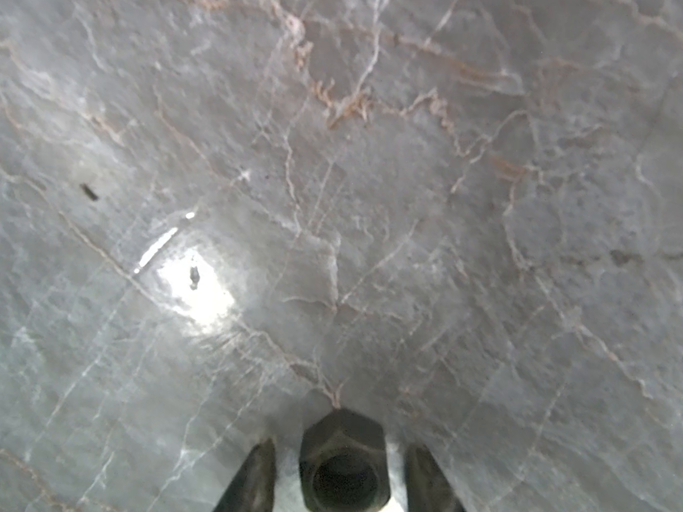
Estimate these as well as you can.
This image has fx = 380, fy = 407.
1. Please estimate how far pixel column 254, row 499 lies from the dark hex nut located at column 342, row 473. I need it in mm.
27
2. Please estimate how far pixel column 668, row 357 lies from pixel column 627, row 87. I need it in mm.
62
3. Please estimate how far pixel column 359, row 125 lies from pixel column 41, row 228. I need it in mm.
79
4. Please estimate how far pixel column 452, row 125 lies from pixel column 651, row 489. I need it in mm.
103
5. What's the camera's distance to the dark hex nut located at column 342, row 473, in mm?
94
6. Check whether the distance from the camera to pixel column 452, row 125 exceeds 70 millimeters. Yes or no?
Yes
